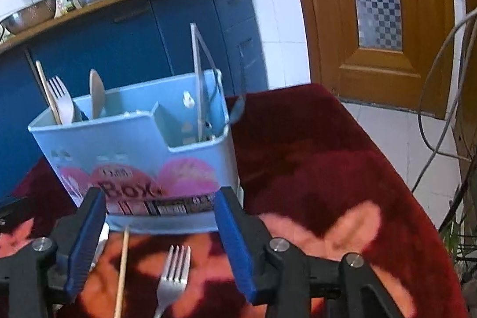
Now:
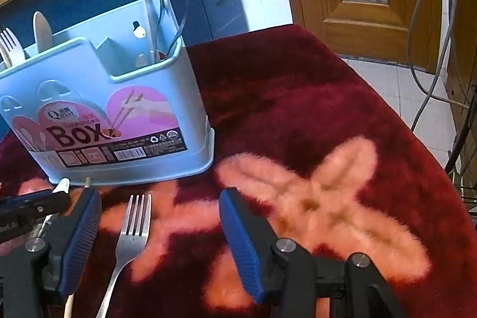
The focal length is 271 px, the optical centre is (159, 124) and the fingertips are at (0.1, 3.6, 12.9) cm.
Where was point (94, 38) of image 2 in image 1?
[147, 105]
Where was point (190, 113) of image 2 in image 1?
[229, 180]
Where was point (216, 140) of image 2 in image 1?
[245, 199]
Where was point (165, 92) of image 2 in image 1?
[212, 164]
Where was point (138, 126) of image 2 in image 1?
[184, 189]
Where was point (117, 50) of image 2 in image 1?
[166, 116]
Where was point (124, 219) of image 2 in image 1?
[164, 266]
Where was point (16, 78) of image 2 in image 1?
[72, 134]
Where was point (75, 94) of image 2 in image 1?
[131, 157]
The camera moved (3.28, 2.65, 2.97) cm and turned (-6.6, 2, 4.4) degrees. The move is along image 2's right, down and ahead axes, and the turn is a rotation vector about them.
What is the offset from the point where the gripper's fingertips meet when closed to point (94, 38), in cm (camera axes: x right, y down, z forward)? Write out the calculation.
Match in image 1: (147, 105)
Lens distortion: too large to triangulate
Estimated depth ≈ 23.0 cm
Right of the camera ≈ -5.8 cm
Down from the camera ≈ -7.7 cm
Offset = (right, down, depth) - fingertips = (-5.8, -7.7, 23.0) - (0.1, 3.6, 12.9) = (-5.9, -11.3, 10.1) cm
Between the fingers? no
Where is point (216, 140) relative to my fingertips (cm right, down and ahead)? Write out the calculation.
Match in image 1: (245, 199)
Lens distortion: too large to triangulate
Estimated depth ≈ 25.2 cm
Right of the camera ≈ 5.5 cm
Down from the camera ≈ 1.5 cm
Offset = (right, down, depth) - fingertips = (5.5, 1.5, 25.2) - (0.1, 3.6, 12.9) = (5.4, -2.1, 12.3) cm
Between the fingers? no
